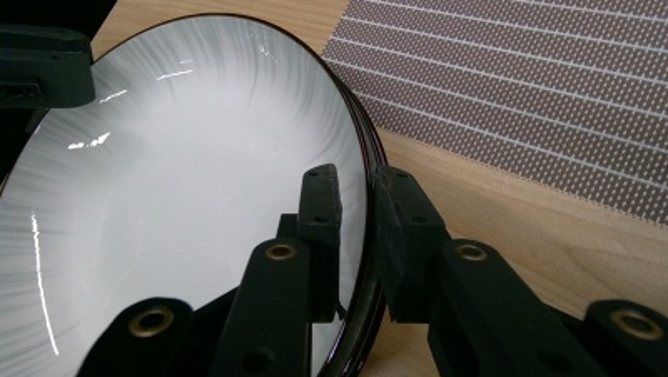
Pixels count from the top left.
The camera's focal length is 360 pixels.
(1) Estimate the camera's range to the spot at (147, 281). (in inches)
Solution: ~6.7 inches
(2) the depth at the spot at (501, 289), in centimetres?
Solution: ~6.2 centimetres
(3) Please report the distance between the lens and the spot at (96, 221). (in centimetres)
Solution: ~18.2 centimetres
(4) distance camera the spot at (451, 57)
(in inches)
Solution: ~6.4 inches
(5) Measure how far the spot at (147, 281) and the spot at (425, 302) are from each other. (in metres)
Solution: ~0.144 metres
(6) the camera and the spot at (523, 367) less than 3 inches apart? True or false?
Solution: true
